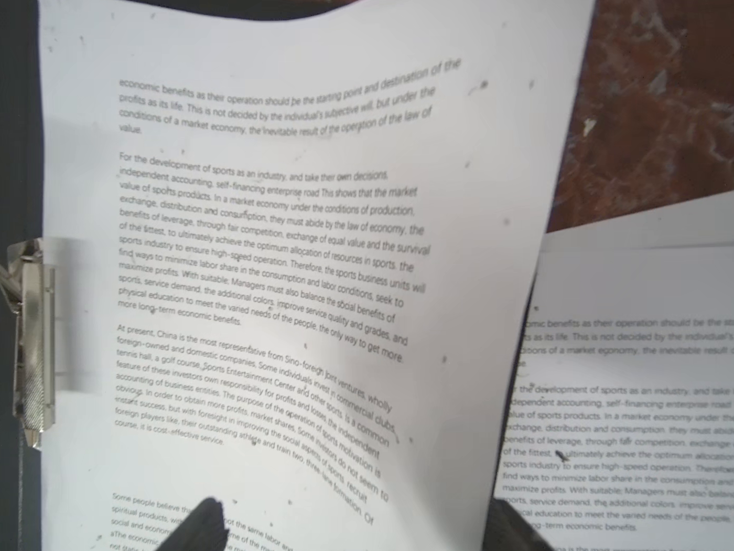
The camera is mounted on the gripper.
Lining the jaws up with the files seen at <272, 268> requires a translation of 32 millimetres to the left and 33 millimetres up.
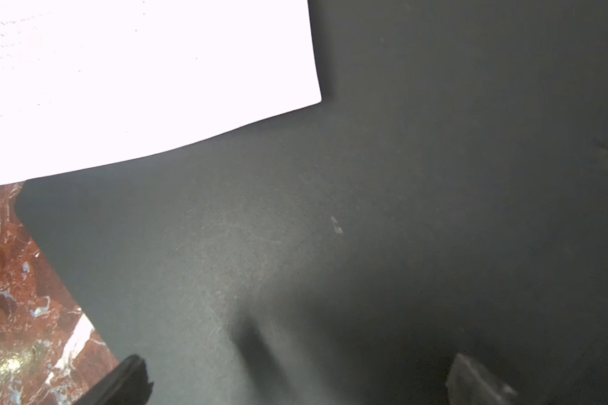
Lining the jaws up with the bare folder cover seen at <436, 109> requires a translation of 49 millimetres to the right and 65 millimetres up.
